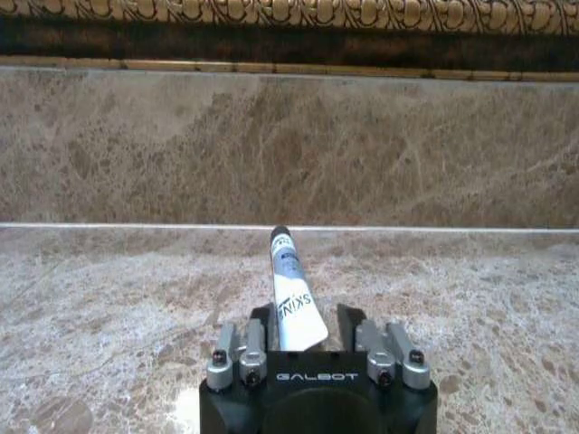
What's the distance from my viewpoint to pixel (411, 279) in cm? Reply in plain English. The camera is separated from pixel (411, 279) by 26.5 centimeters.
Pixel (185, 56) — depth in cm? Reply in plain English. Along the camera's viewing axis, pixel (185, 56) is 27.9 centimeters out.
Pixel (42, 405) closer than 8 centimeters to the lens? no
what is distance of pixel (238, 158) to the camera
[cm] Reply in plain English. The camera's distance to pixel (238, 158) comes out to 30.8 centimeters.
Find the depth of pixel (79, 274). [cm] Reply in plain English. The distance from the camera to pixel (79, 274) is 25.9 centimeters.
